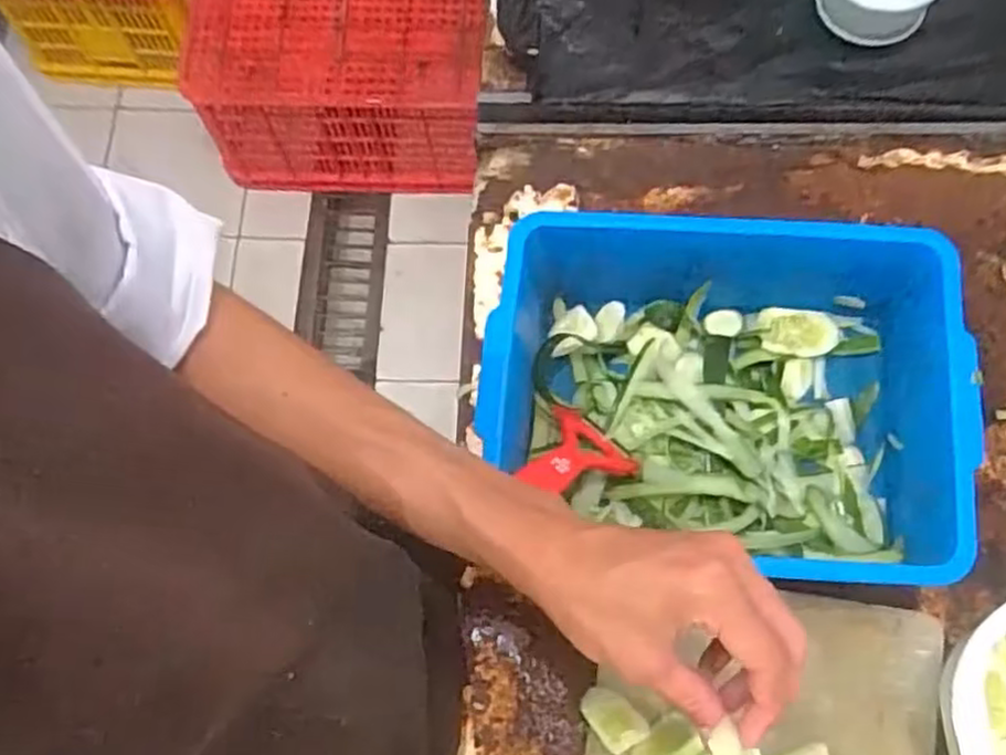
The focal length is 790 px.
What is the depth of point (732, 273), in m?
0.497
